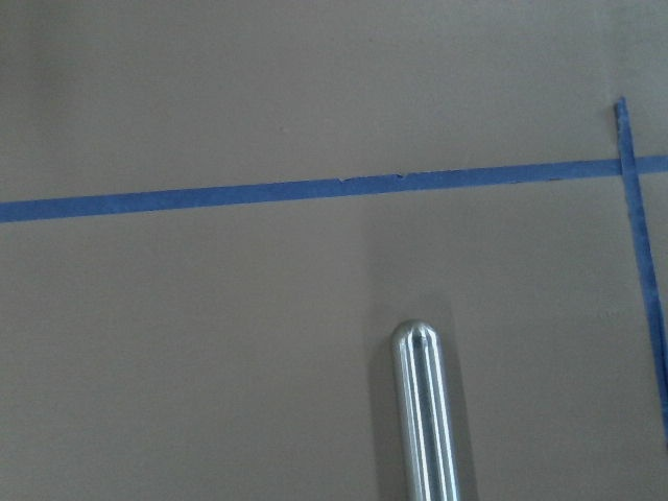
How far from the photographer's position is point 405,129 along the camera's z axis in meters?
0.265

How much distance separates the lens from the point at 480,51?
10.83 inches

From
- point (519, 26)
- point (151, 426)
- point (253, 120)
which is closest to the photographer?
point (151, 426)

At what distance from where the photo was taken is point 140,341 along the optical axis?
237 millimetres

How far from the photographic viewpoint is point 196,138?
250 millimetres

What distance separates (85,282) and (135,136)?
0.253 ft

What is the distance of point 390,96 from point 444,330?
5.10 inches

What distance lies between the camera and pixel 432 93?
0.882ft

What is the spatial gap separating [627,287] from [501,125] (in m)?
0.115

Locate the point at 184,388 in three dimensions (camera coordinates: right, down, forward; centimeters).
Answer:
(-7.3, 6.6, 23.7)

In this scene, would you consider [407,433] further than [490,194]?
No

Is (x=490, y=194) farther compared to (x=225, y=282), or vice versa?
(x=490, y=194)

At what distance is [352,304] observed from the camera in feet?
0.824

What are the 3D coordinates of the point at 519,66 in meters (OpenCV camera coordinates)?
(0.105, -0.107, 0.277)

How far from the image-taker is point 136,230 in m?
0.242

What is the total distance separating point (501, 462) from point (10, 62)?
323 mm

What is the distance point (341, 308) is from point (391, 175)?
7.6 centimetres

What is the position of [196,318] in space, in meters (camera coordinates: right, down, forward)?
(-0.068, 0.033, 0.241)

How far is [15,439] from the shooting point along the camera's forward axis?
22.6 centimetres

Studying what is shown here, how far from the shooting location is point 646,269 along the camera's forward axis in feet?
0.897

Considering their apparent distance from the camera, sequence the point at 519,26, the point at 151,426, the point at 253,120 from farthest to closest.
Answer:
the point at 519,26, the point at 253,120, the point at 151,426

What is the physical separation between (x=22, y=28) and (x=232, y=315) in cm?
18.1

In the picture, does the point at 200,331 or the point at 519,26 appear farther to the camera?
the point at 519,26
